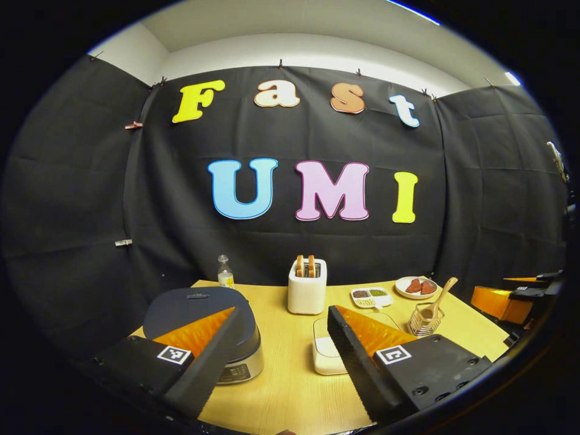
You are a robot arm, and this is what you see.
Query: Give the 3D distance separating the spot at [209, 279] and the spot at [354, 109]. No need to be exact. Say it as you would aloud.
Result: one hundred nineteen centimetres
Query: Say how far the spot at [260, 136] is from the spot at [282, 118]. No need to be exact. Say it as you would aloud.
Result: fifteen centimetres
Query: How far off is the spot at [145, 197] from the spot at [267, 279]? No need to be exact. Say it as you would aloud.
Result: eighty-one centimetres
Query: distance camera the spot at [260, 136]
No need to be exact. Say it as you would aloud.
Result: eighty-three centimetres
Query: Estimate the distance between the camera and the spot at [209, 279]. No need to be exact. Say it as you would aloud.
Result: eighty-four centimetres
Query: In this image, is the spot at [145, 197] over 39 centimetres away from the camera?
Result: yes
Query: Are the camera and the spot at [282, 118] more than 100 centimetres apart?
Result: no
Query: How far does the spot at [354, 109] lie from the point of view of this shot? No need to be exact. Say it as you would aloud.
Result: seventy-eight centimetres
